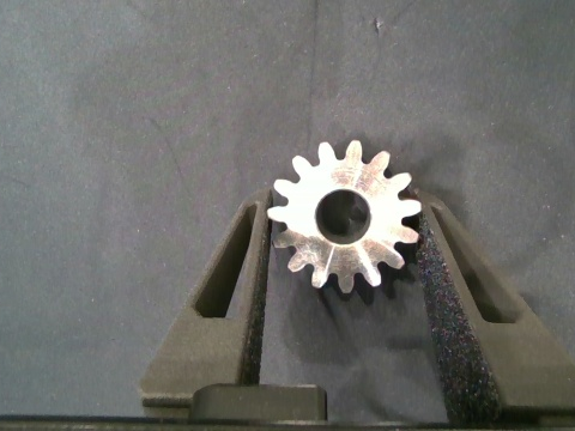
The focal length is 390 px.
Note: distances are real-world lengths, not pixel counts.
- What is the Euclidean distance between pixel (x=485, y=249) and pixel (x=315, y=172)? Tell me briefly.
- ~65mm
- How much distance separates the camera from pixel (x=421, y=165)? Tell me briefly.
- Roughly 126mm.
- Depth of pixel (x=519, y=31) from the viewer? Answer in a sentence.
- I'd estimate 119mm.
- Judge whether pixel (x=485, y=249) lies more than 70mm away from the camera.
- yes
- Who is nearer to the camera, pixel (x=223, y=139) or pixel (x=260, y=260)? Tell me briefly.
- Pixel (x=260, y=260).
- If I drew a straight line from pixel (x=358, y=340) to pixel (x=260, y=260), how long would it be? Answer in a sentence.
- It comes to 63mm.
